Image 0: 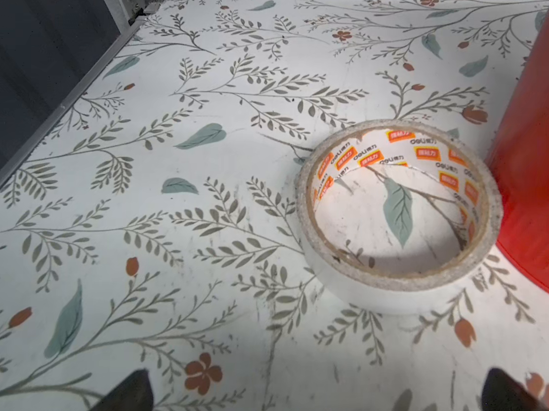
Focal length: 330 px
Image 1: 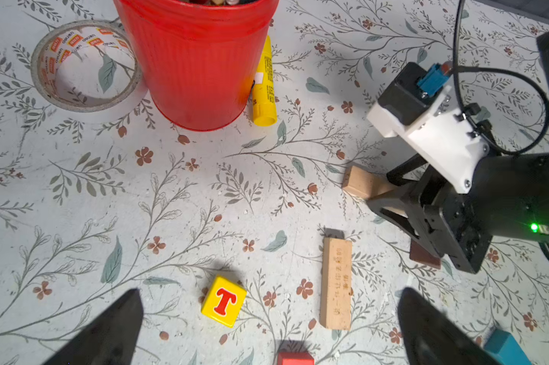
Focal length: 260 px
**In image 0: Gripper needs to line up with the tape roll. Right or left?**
right

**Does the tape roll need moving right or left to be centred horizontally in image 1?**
right

